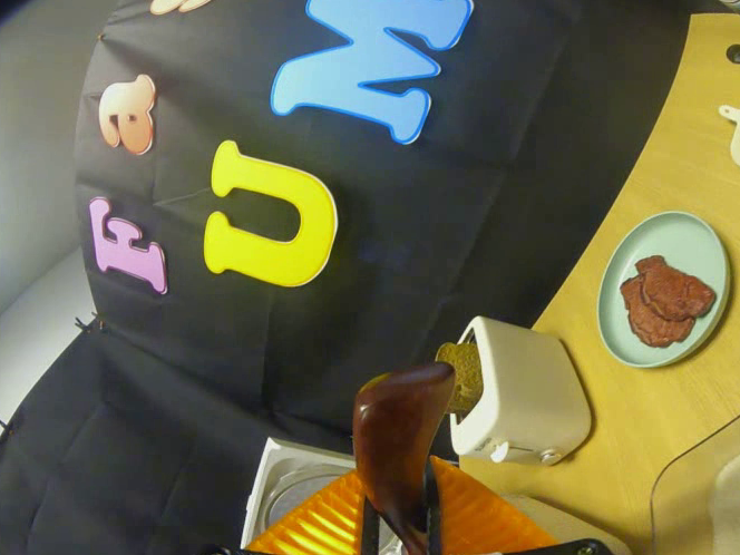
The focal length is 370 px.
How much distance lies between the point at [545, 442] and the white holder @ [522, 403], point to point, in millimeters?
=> The distance is about 79 mm.
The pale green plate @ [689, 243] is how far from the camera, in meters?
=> Depth: 0.304 m.
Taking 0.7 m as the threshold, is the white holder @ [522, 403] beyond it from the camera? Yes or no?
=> No
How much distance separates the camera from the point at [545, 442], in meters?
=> Its depth is about 0.374 m.
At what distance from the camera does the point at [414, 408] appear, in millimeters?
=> Roughly 86 mm from the viewpoint.
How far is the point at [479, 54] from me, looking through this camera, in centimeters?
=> Approximately 45.8 cm.
